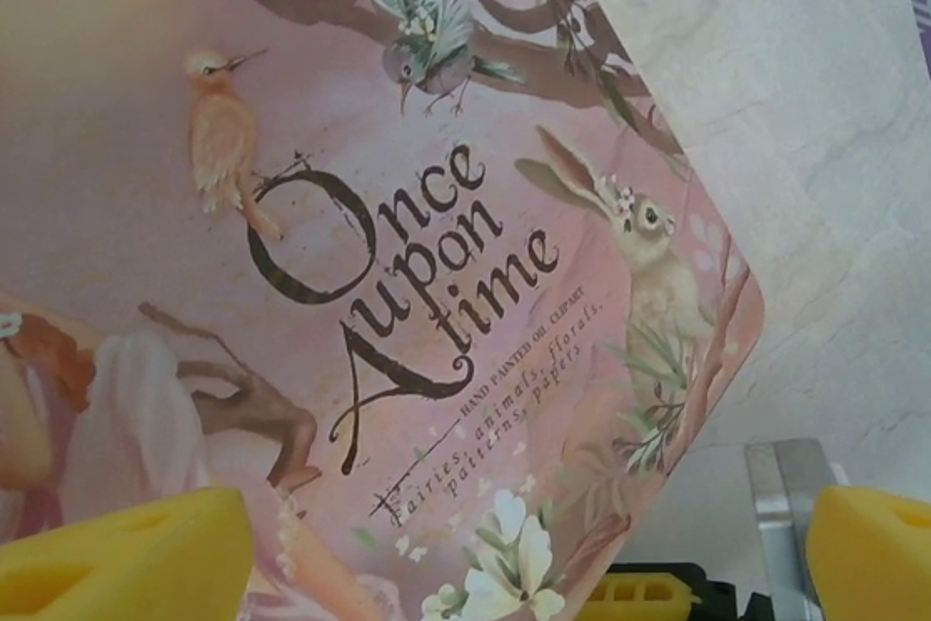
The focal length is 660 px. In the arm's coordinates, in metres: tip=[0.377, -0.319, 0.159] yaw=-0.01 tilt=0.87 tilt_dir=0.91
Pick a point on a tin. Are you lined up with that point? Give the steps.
Tin: at (417, 206)
Where the gripper would land, going straight down: (379, 487)
Offset right in the picture ≈ 0.005 m
Offset up in the picture ≈ 0.060 m
Picture right, in the arm's axes = (cos(yaw), sin(yaw)) = (cos(-0.01), sin(-0.01)) = (1.000, -0.010)
Picture up, in the arm's axes = (-sin(yaw), cos(yaw)) = (0.010, 1.000)
Move = offset right × picture right + offset up × picture up = 0.005 × (1.000, -0.010) + 0.060 × (0.010, 1.000) = (0.006, 0.060) m
New position = tip + move = (0.377, -0.319) + (0.006, 0.060) = (0.383, -0.259) m
Length of the move = √(0.006² + 0.060²) = 0.060 m
Lined up (within 0.02 m)? 0.060 ≥ 0.02, so no
